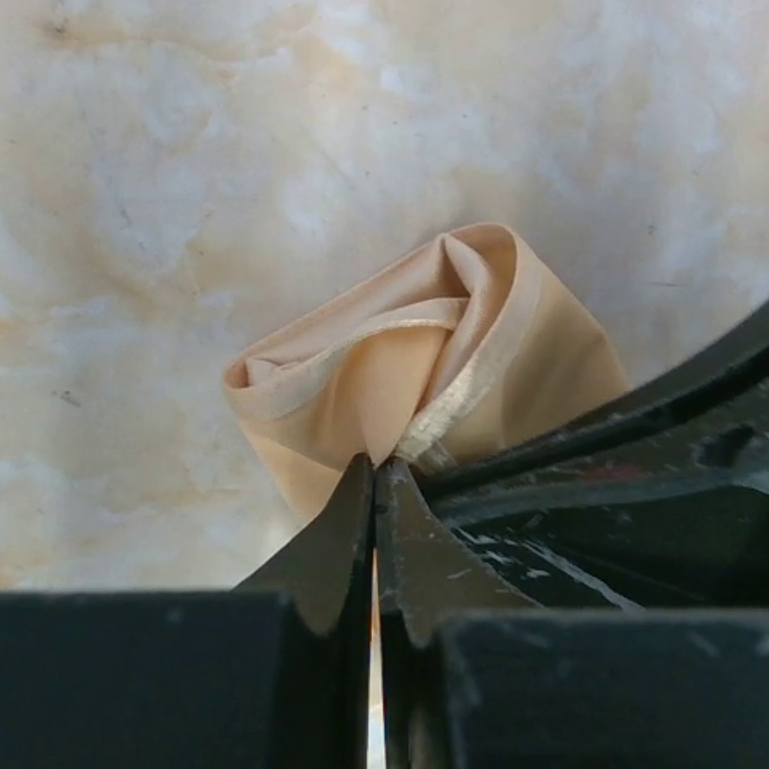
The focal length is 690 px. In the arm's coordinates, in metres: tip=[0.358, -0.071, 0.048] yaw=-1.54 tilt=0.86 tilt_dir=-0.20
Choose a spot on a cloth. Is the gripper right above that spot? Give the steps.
Cloth: pixel (454, 356)
Where the gripper would land: (346, 454)
Gap right in the image ≈ 0.014 m
Gap up in the image ≈ 0.026 m
Image right, in the arm's axes = (cos(yaw), sin(yaw)) = (cos(-1.54), sin(-1.54)) = (0.031, -1.000)
Image up, in the arm's axes = (-sin(yaw), cos(yaw)) = (1.000, 0.031)
Move = gap right · image right + gap up · image up = 0.014 · (0.031, -1.000) + 0.026 · (1.000, 0.031) = (0.026, -0.013) m
Goal = tip + move = (0.358, -0.071) + (0.026, -0.013) = (0.384, -0.084) m
Distance to move = √(0.026² + (-0.013)²) = 0.029 m
Lined up (within 0.02 m)? 0.029 ≥ 0.02, so no
